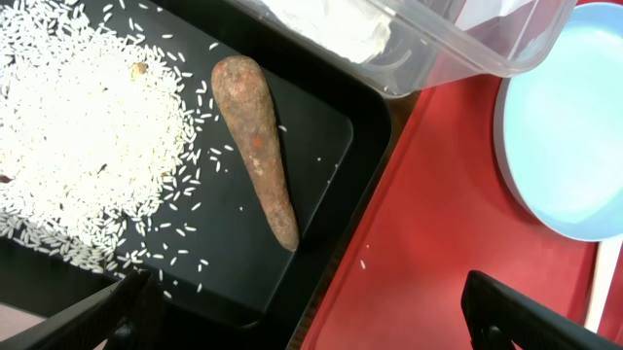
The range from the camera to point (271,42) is 18.5 centimeters.
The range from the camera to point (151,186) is 19.6 centimeters.
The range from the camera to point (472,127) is 24.5 centimeters.
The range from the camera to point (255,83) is 17.9 centimeters.
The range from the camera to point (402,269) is 23.8 centimeters.
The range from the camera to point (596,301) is 26.9 centimeters.
